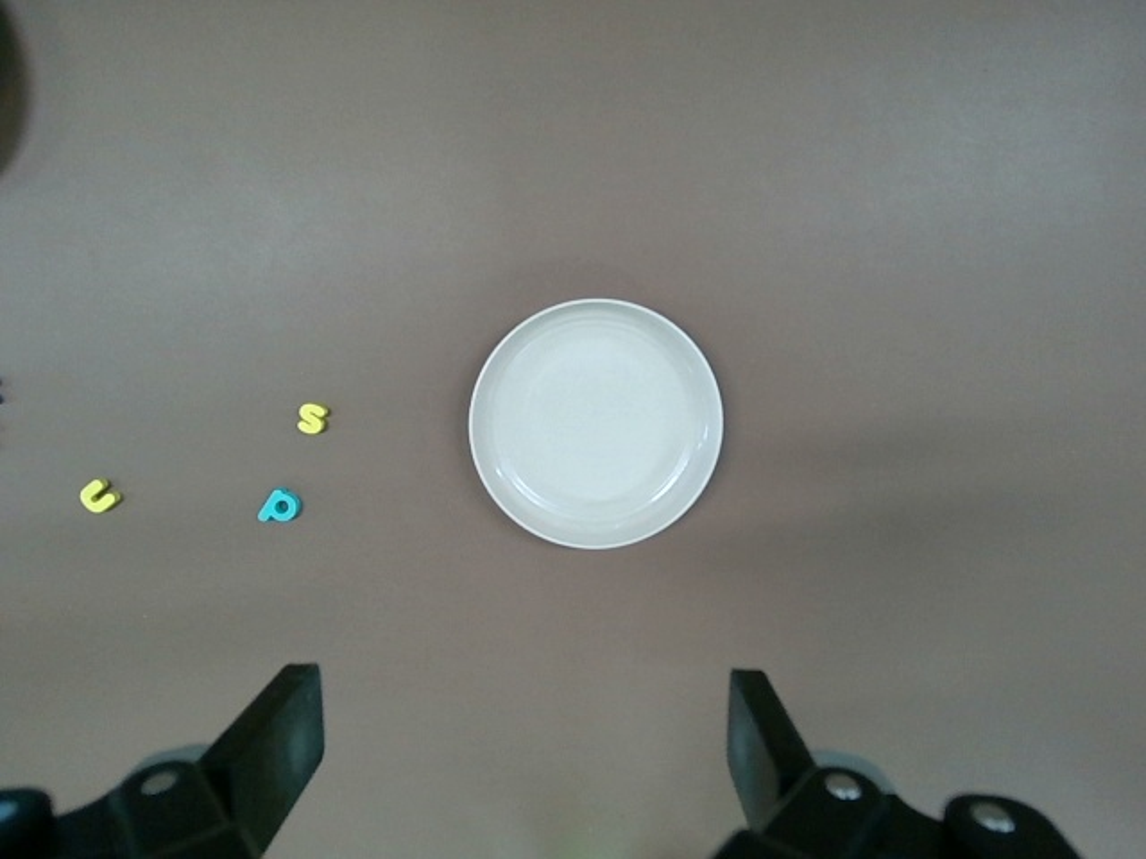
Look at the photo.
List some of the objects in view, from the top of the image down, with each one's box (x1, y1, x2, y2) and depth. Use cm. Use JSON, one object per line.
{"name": "white plate", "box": [469, 299, 723, 549], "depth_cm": 56.0}
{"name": "yellow letter c", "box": [79, 478, 122, 514], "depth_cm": 56.2}
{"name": "blue letter", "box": [258, 487, 303, 523], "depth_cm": 57.1}

